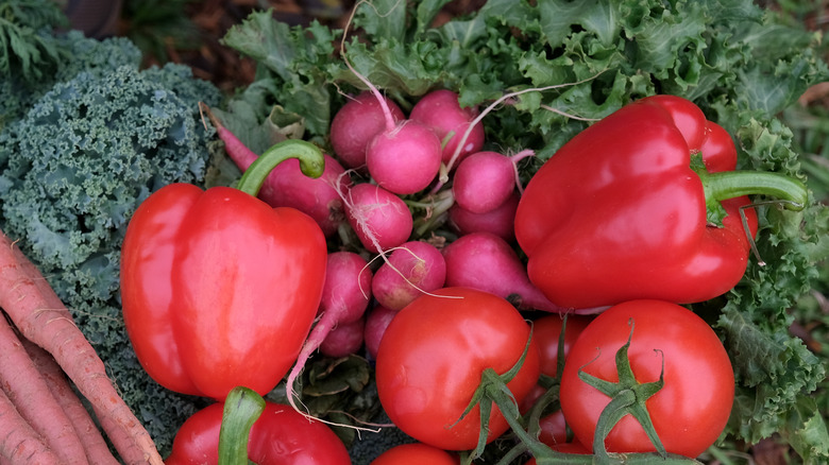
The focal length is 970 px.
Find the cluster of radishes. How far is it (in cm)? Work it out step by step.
Pixel: (405, 216)
Edge pixels: (290, 397), (491, 107)
Size in pixels = √((491 - 290)² + (397 - 107)²) = 353 px
True size ≈ 16.5 cm
Depth = focal length × true size / size in pixels = 970 × 16.5 / 353 = 45.3 cm
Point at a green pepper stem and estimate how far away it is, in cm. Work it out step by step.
Pixel: (754, 187)
Edge pixels: (699, 177), (808, 192)
Size in pixels = √((808 - 699)² + (192 - 177)²) = 110 px
True size ≈ 4.5 cm
Depth = focal length × true size / size in pixels = 970 × 4.5 / 110 = 39.7 cm
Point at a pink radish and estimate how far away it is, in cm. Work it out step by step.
Pixel: (398, 145)
Edge pixels: (349, 18), (419, 190)
Size in pixels = √((419 - 349)² + (190 - 18)²) = 186 px
True size ≈ 8.4 cm
Depth = focal length × true size / size in pixels = 970 × 8.4 / 186 = 43.8 cm
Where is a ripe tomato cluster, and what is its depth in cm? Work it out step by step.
Pixel: (584, 386)
Edge pixels: (379, 361), (733, 386)
Size in pixels = √((733 - 379)² + (386 - 361)²) = 355 px
True size ≈ 14.5 cm
Depth = focal length × true size / size in pixels = 970 × 14.5 / 355 = 39.6 cm
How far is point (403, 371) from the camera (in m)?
0.40
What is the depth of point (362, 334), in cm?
47.4
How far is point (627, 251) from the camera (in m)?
0.40
